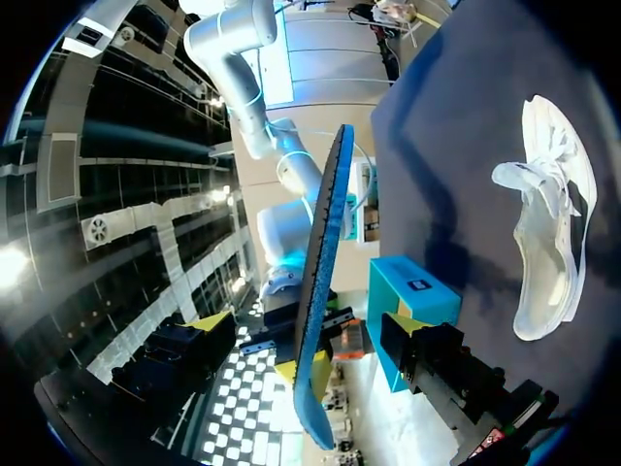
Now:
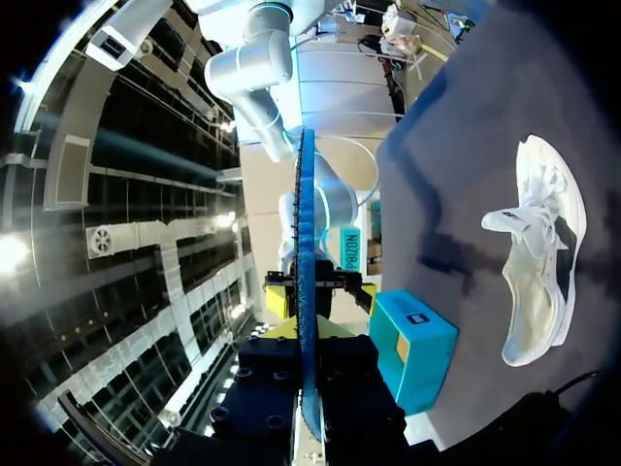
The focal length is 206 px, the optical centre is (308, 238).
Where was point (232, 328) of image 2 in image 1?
[233, 302]
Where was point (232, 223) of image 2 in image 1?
[227, 197]
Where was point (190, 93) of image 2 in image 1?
[176, 73]
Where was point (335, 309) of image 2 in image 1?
[335, 277]
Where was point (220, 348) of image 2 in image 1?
hidden
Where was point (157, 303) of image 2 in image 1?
[158, 284]
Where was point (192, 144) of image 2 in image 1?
[182, 122]
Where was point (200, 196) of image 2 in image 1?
[193, 173]
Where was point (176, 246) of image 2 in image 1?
[172, 225]
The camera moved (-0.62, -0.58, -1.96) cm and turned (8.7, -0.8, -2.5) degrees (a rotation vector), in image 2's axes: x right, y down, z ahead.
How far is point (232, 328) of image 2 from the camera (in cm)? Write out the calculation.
In image 1: (233, 302)
Lens distortion: too large to triangulate
Depth by eye ≈ 749.4 cm
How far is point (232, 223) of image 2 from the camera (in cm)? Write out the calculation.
In image 1: (227, 197)
Lens distortion: small
Without the rotation = (227, 197) rotated by (-8.7, 0.8, 2.5) degrees = (233, 226)
Parallax in y = 226 - 223 = 3 px, too small to triangulate
Depth by eye ≈ 733.0 cm
